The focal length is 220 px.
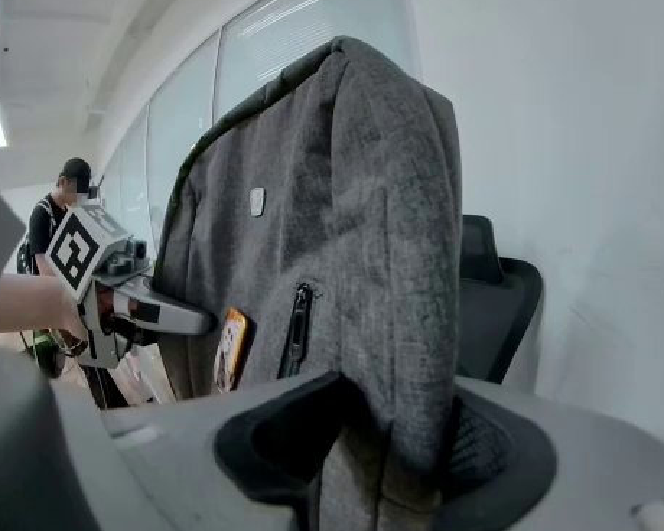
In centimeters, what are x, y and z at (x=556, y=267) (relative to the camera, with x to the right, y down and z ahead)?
(40.2, 0.5, 26.6)

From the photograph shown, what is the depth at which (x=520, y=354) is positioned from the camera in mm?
335

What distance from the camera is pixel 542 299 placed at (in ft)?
1.026

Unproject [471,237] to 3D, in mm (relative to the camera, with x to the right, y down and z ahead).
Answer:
(315, -66, 429)

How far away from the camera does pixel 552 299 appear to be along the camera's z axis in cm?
27.8

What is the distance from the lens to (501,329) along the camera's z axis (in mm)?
362

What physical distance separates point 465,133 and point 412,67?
1.073 feet

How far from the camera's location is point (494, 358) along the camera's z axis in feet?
1.170

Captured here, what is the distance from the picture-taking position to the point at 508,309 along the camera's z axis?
36.0 cm

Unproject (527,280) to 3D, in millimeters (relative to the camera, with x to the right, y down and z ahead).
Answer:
(402, 34, 339)

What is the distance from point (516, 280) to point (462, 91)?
0.566 meters

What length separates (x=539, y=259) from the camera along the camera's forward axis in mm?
328

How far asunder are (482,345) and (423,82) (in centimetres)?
79.9

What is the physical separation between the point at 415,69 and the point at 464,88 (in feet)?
0.677

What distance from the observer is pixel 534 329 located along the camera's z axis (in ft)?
1.048

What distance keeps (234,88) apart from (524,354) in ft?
5.363

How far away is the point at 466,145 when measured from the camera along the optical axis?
505 millimetres
